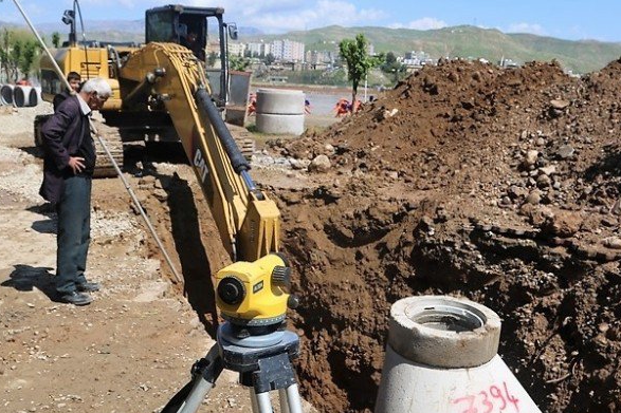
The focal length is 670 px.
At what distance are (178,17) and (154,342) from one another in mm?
7793

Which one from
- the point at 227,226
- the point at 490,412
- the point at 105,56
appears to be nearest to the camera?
the point at 490,412

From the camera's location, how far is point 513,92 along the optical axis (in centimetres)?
1127

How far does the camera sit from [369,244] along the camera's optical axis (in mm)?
7625

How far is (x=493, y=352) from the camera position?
4.52m

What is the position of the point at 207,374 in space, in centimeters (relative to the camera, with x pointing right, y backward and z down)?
(-37, -240, 61)

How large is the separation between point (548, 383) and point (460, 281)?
138 centimetres

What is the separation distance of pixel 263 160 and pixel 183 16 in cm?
292

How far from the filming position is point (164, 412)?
2565 millimetres

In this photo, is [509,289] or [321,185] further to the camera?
[321,185]

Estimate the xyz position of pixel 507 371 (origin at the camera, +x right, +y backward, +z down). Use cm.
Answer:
(137, -463, 115)

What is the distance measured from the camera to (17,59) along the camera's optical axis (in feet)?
160

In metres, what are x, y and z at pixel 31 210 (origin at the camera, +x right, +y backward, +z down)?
(-4.13, -9.99, 0.07)

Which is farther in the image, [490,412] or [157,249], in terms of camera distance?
[157,249]

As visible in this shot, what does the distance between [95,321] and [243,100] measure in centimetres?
1642

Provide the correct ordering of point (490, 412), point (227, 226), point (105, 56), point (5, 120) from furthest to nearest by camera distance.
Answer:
point (5, 120)
point (105, 56)
point (227, 226)
point (490, 412)

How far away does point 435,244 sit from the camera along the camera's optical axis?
688cm

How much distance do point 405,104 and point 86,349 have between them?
858 centimetres

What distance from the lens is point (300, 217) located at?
28.1 feet

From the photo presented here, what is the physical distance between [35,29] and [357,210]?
3.90 metres

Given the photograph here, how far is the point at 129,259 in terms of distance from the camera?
781 cm

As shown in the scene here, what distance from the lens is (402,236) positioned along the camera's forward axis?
725 centimetres

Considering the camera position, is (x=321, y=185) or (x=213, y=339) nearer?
(x=213, y=339)
